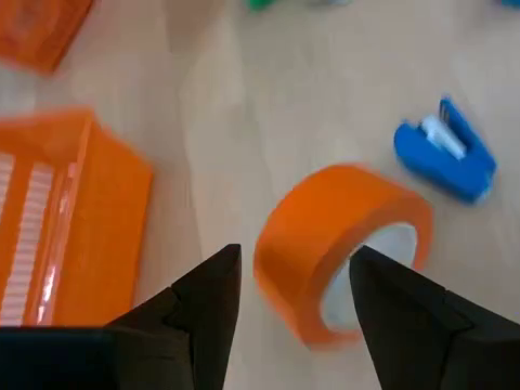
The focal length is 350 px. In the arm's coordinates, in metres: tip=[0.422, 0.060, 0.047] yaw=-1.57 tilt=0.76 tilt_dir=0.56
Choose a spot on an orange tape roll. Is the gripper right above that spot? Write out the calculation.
Orange tape roll: pixel (339, 249)
Spot straight below the gripper: (294, 259)
Gap right in the picture ~ 0.015 m
Gap up in the picture ~ 0.001 m
Picture right, in the arm's axes = (cos(yaw), sin(yaw)) = (cos(-1.57), sin(-1.57)) = (0.001, -1.000)
Picture up, in the arm's axes = (-sin(yaw), cos(yaw)) = (1.000, 0.001)
Move = gap right * picture right + gap up * picture up = 0.015 * (0.001, -1.000) + 0.001 * (1.000, 0.001) = (0.001, -0.015) m
Target = tip + move = (0.422, 0.060) + (0.001, -0.015) = (0.423, 0.045) m
Distance to move = sqrt(0.001**2 + (-0.015)**2) = 0.015 m
Lined up (within 0.02 m)? 0.015 < 0.02, so yes
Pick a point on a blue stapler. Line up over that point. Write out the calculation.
Blue stapler: pixel (444, 163)
Spot straight below the gripper: (294, 259)
Gap right in the picture ~ 0.047 m
Gap up in the picture ~ 0.036 m
Picture right, in the arm's axes = (cos(yaw), sin(yaw)) = (cos(-1.57), sin(-1.57)) = (0.001, -1.000)
Picture up, in the arm's axes = (-sin(yaw), cos(yaw)) = (1.000, 0.001)
Move = gap right * picture right + gap up * picture up = 0.047 * (0.001, -1.000) + 0.036 * (1.000, 0.001) = (0.036, -0.047) m
Target = tip + move = (0.422, 0.060) + (0.036, -0.047) = (0.458, 0.013) m
Distance to move = sqrt(0.036**2 + (-0.047)**2) = 0.059 m
Lined up already (within 0.02 m)? 0.059 >= 0.02, so no
